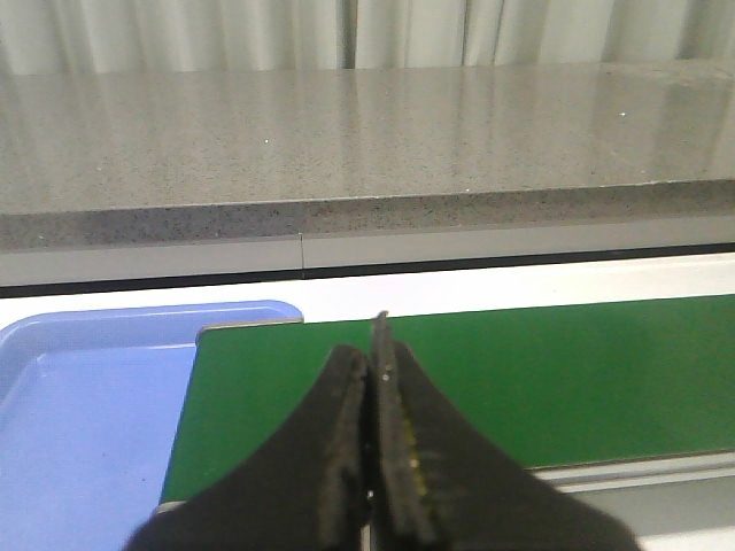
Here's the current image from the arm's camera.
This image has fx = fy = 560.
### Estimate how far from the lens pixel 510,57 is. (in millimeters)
Approximately 1057 mm.

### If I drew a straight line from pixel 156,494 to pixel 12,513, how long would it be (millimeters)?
Best guess: 89 mm.

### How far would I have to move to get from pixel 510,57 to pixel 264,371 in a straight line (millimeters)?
Estimated: 874 mm.

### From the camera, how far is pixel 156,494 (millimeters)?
Depth: 380 mm.

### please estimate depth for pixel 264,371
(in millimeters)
Somewhere near 381 mm.

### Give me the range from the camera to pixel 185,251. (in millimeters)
573 mm or so.

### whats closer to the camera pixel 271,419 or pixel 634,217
Pixel 271,419 sits closer.

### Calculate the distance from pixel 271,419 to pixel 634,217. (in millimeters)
That's roughly 444 mm.

